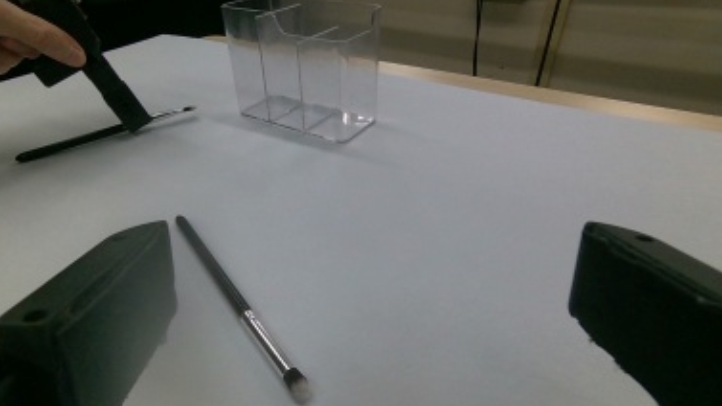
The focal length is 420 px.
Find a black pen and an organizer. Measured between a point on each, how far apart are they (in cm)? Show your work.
Black pen: at (297, 383), depth ≈ 17.3 cm
Organizer: at (303, 41), depth ≈ 31.9 cm
Offset in the image plane ≈ 20.3 cm
Depth offset = 31.9 - 17.3 = 14.6 cm
Distance = sqrt(offset in the image plane^2 + depth offset^2) = sqrt(20.3^2 + 14.6^2) = 25.0 cm
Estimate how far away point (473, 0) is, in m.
1.359
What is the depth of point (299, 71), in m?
0.338
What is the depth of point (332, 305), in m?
0.214
